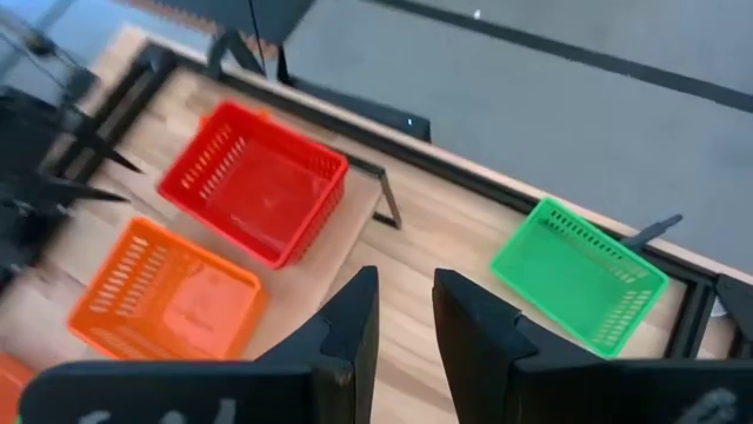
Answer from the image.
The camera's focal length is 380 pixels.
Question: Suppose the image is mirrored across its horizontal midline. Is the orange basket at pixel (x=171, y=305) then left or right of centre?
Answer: left

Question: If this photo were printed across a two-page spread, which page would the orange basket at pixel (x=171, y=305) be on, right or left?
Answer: left

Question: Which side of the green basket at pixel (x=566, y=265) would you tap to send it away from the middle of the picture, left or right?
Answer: left

